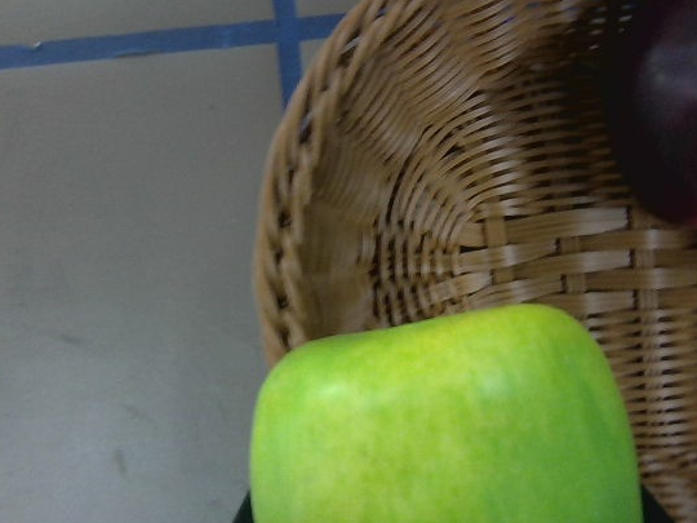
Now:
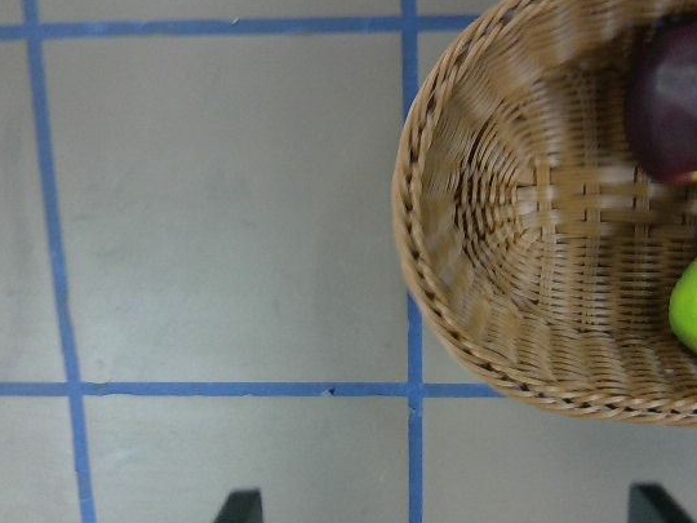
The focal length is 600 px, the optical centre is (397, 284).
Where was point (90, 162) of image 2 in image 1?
out of view
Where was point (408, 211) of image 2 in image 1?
[281, 307]
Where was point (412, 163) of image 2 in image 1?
[282, 229]
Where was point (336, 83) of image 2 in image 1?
[184, 122]
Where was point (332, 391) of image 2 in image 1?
out of view
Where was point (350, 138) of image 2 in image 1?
[211, 200]
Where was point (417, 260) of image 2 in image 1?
hidden
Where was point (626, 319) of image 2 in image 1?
[642, 430]
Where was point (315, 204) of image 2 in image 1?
[167, 299]
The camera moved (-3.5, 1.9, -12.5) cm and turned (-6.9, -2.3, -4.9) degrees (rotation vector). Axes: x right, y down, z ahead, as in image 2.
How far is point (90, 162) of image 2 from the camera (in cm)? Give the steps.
In image 1: out of view, so can't triangulate
Estimated depth ≈ 38.6 cm
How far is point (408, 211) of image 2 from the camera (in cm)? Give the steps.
In image 1: (281, 307)
Lens distortion: small
Corrected for the turn = (281, 307) rotated by (6.9, 2.3, 4.9) degrees = (307, 226)
Shift in x = 307 - 408 = -101 px
Pixels from centre = 307 - 397 = -90 px
Depth = (focal length × move right - pixels from centre × move ahead) / shift = (600 × (-3.5) - (-90) × (-12.5)) / (-101) = (-2100 - 1125) / (-101) = -3225 / (-101) = 31.9 cm
